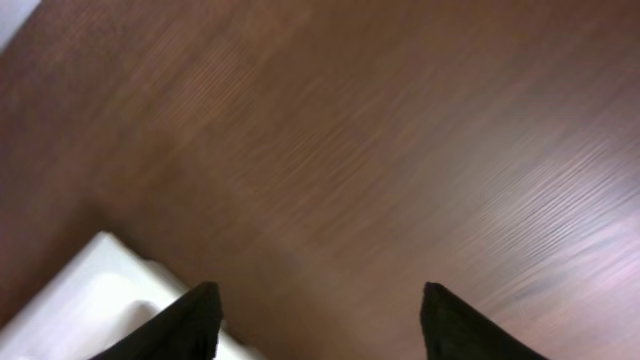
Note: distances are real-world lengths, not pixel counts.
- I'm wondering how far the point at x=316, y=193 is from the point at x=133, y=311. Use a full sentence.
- The segment joining the point at x=133, y=311 and the point at x=316, y=193 has a length of 0.180 m.
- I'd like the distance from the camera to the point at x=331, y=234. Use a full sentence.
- Looking through the camera, the point at x=331, y=234 is about 0.248 m away.
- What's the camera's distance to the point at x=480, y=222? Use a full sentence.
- Seen from the camera, the point at x=480, y=222 lies at a depth of 0.240 m.
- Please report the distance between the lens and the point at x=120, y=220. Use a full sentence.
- Judging by eye, the point at x=120, y=220 is 0.256 m from the camera.
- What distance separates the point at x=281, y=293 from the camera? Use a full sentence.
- The z-distance from the camera to the point at x=281, y=293 is 0.258 m.
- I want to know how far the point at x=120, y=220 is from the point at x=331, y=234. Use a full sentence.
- From the point at x=120, y=220 to the point at x=331, y=234 it is 0.168 m.
